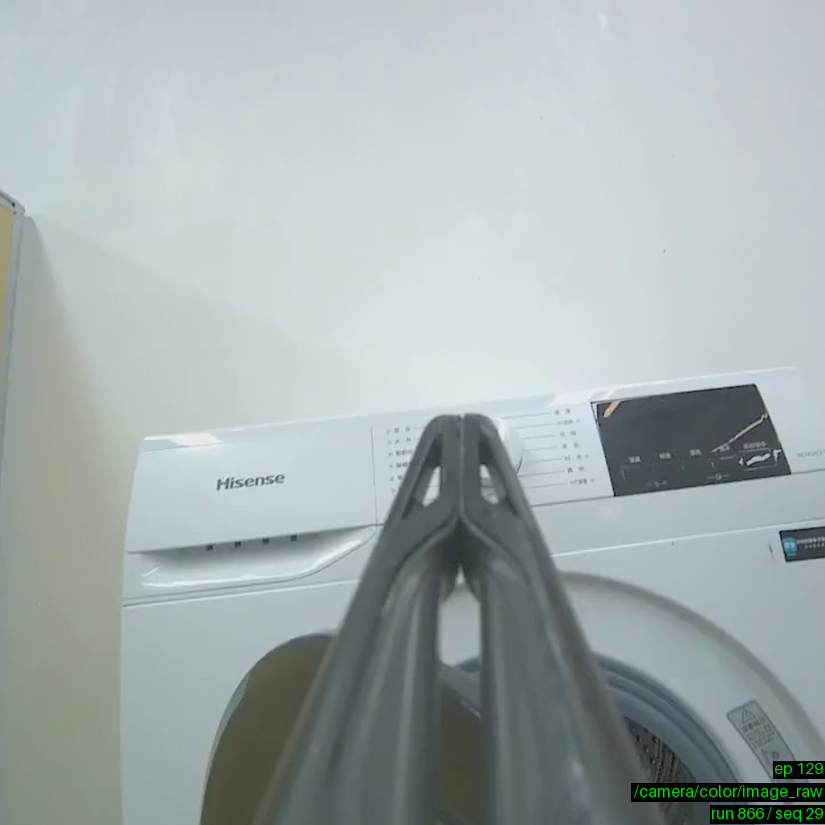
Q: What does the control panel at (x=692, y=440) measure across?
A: Approximately 8.4 cm.
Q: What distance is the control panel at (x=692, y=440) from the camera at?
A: Approximately 47.4 cm.
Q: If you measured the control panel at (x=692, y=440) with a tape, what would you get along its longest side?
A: Approximately 15.3 cm.
